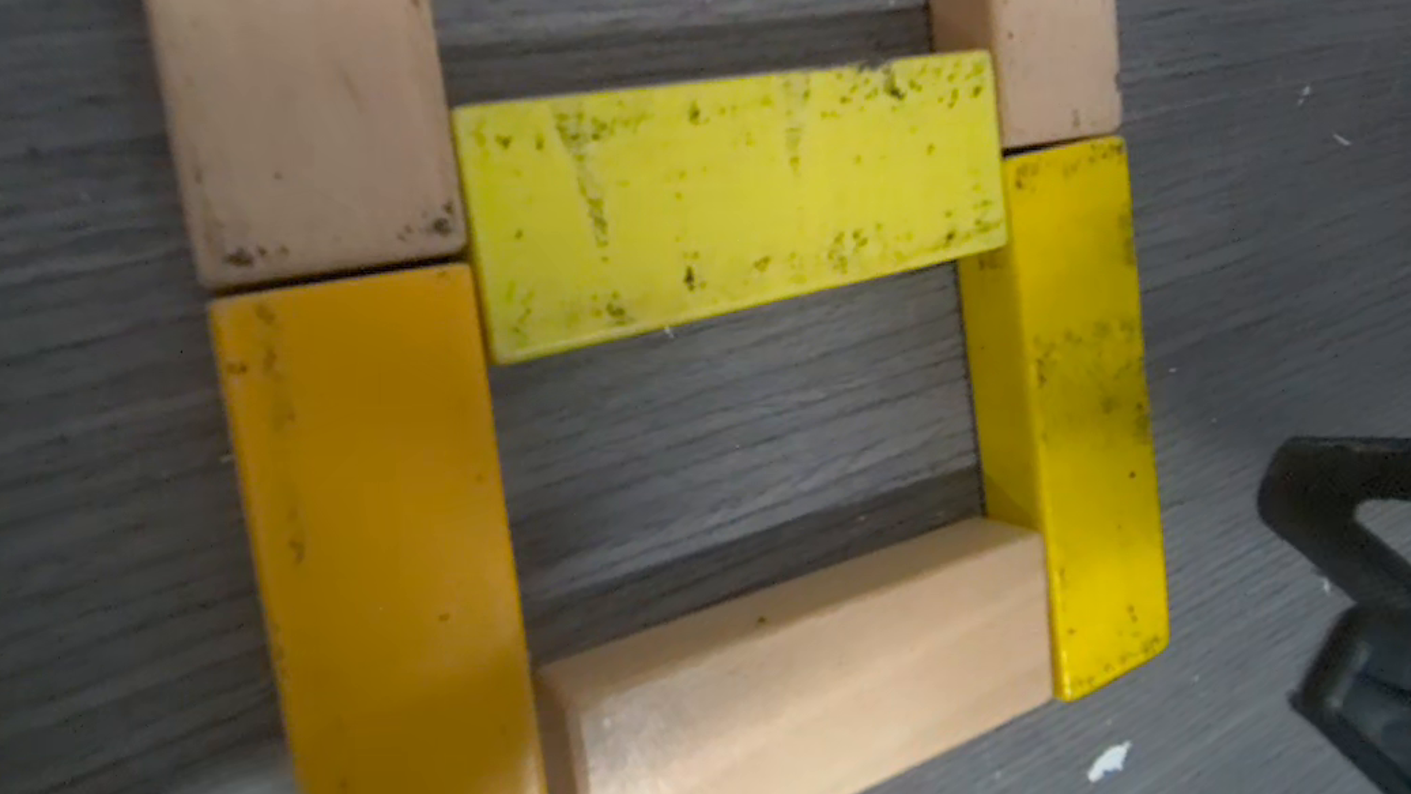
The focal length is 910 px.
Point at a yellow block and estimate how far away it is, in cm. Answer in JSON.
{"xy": [353, 367], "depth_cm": 10.4}
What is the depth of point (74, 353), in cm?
10.4
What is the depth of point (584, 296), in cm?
11.7
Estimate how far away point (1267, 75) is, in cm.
19.7
